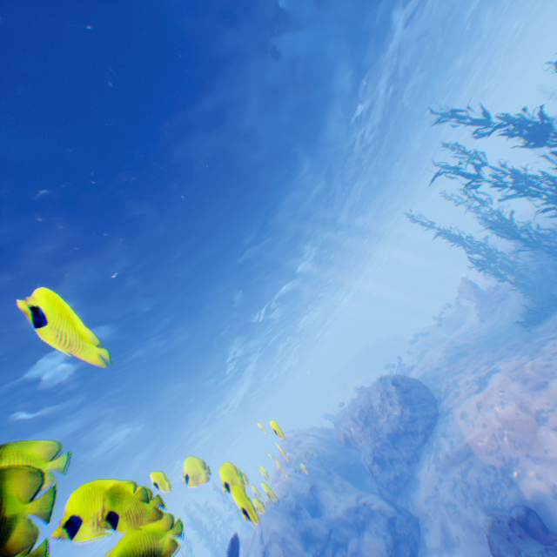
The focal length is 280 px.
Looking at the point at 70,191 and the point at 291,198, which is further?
the point at 291,198

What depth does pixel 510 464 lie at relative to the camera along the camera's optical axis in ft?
26.1

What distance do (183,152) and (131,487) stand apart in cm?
900

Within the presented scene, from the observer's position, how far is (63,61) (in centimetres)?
570

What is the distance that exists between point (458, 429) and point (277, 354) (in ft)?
84.3

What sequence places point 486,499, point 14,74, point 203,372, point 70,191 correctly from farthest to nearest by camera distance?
point 203,372, point 486,499, point 70,191, point 14,74

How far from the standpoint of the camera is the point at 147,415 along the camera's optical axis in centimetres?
1817

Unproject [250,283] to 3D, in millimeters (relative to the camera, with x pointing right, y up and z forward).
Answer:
(-1806, -306, 17781)

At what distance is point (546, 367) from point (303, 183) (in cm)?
1250

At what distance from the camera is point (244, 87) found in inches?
360

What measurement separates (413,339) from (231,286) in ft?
63.5

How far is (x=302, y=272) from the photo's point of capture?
2383 centimetres

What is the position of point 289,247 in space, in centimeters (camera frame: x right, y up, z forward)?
(74, 210, 1892)

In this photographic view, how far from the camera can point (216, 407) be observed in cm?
2881

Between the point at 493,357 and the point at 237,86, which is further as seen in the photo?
the point at 493,357

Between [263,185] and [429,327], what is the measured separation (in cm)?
2841

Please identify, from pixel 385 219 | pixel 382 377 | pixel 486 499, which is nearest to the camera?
pixel 486 499

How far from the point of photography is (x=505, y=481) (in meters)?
7.93

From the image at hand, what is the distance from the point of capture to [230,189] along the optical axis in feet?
37.6

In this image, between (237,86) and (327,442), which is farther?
(327,442)

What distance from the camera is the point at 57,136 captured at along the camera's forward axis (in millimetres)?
6344

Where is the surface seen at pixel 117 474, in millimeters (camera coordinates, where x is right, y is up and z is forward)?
(-11721, -14248, 20219)

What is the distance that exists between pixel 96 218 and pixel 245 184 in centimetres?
596
